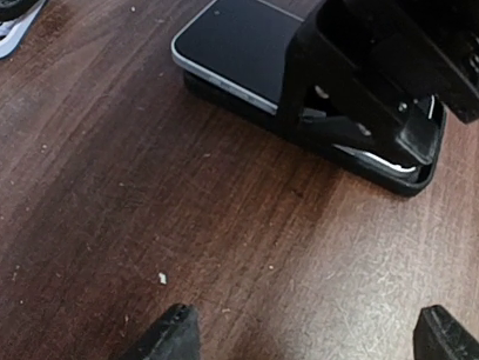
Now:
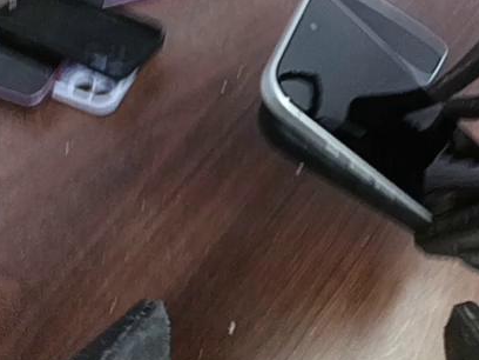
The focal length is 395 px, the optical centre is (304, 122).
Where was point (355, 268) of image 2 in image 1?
[314, 179]
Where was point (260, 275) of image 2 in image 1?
[191, 204]
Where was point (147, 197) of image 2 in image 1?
[49, 135]
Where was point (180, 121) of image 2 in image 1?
[84, 49]
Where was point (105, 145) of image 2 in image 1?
[2, 90]
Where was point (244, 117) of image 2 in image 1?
[158, 32]
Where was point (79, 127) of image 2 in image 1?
out of view
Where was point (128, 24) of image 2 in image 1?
out of view
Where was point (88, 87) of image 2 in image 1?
out of view
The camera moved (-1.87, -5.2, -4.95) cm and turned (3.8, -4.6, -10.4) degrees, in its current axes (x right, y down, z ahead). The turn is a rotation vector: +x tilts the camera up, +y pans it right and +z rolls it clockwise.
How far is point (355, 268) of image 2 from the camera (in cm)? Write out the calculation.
In image 1: (314, 179)
Lens distortion: too large to triangulate
Depth by eye ≈ 24.7 cm
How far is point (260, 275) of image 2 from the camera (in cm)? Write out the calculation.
In image 1: (191, 204)
Lens distortion: too large to triangulate
Depth by eye ≈ 22.8 cm
